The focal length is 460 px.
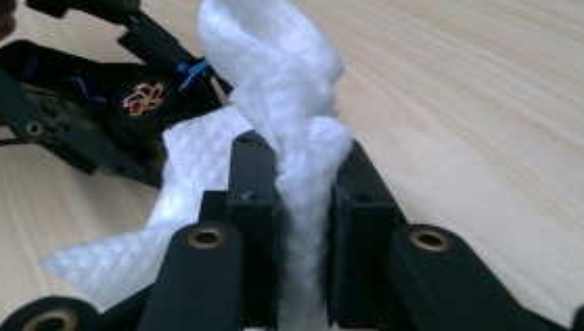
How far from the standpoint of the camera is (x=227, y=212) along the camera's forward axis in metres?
0.075

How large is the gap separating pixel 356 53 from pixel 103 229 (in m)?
0.159

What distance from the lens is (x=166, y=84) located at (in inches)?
6.72

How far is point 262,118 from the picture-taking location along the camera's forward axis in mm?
93

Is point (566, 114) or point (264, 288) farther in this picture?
point (566, 114)

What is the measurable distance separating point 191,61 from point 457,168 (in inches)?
4.62

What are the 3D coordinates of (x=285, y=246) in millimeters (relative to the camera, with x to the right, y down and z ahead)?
(-1, 15, 84)

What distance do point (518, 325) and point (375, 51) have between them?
20.8 cm

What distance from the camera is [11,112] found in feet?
0.518

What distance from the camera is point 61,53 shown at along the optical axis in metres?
0.191

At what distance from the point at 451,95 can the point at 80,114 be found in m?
0.166

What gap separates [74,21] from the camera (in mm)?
339

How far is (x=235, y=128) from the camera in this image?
0.103 metres

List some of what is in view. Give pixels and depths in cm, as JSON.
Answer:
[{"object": "car", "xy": [116, 95], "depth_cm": 17.4}, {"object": "crumpled white wipe", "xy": [273, 70], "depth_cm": 9.4}]

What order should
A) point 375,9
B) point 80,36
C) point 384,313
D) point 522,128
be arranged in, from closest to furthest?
point 384,313
point 522,128
point 375,9
point 80,36

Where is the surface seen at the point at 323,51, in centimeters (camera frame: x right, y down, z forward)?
(0.7, -2.8, 11.1)

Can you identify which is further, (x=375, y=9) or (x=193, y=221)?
(x=375, y=9)

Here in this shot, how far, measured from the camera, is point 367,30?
0.849ft
